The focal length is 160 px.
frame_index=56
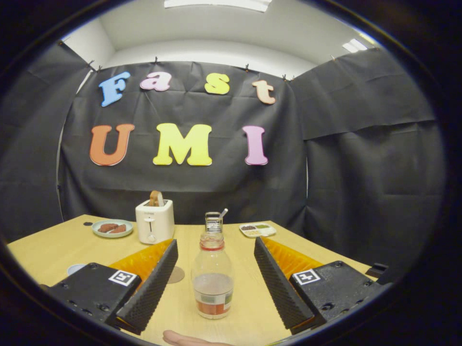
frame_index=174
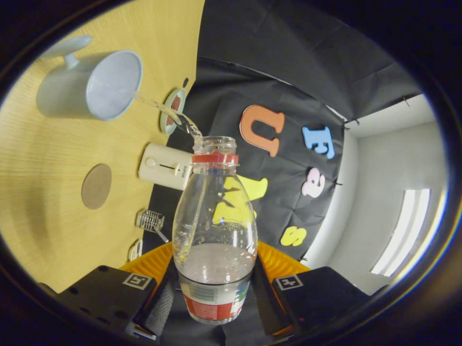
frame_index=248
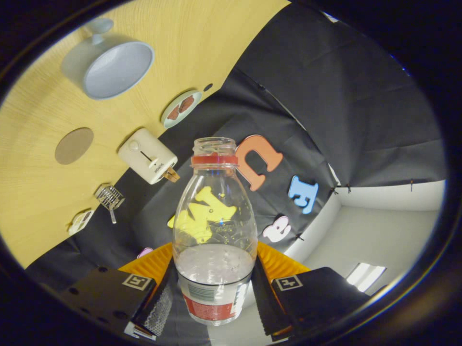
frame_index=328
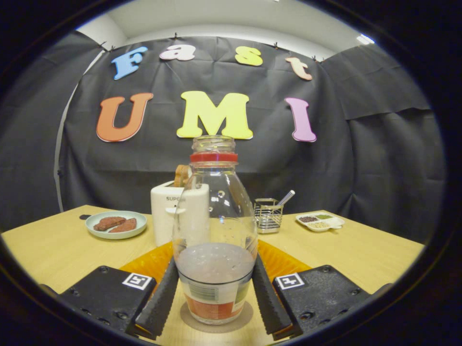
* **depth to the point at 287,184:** 71.5 centimetres.
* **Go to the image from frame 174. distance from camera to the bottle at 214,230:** 8.6 centimetres.
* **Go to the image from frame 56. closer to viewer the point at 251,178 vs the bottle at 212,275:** The bottle at 212,275.
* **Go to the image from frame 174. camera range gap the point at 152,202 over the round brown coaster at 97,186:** 51.6 centimetres.
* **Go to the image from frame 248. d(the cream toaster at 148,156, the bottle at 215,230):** 41.4 centimetres.
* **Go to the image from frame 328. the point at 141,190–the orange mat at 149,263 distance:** 61.3 centimetres.
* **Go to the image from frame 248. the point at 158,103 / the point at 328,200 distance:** 175.5 centimetres.
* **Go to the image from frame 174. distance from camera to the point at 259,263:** 9.4 centimetres.
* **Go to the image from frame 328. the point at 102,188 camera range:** 56.5 centimetres.
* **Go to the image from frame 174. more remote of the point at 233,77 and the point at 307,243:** The point at 307,243.
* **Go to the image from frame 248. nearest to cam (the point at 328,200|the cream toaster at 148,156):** The cream toaster at 148,156.
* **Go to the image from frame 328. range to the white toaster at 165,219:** 29.5 centimetres.
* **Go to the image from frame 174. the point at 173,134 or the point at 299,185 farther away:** The point at 299,185.
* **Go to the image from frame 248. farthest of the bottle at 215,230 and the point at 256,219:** The point at 256,219.
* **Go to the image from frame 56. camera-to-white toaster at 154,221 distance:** 47.4 centimetres.
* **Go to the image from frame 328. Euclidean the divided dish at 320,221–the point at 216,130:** 58.5 centimetres.
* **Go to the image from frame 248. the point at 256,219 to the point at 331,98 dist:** 99.7 centimetres.
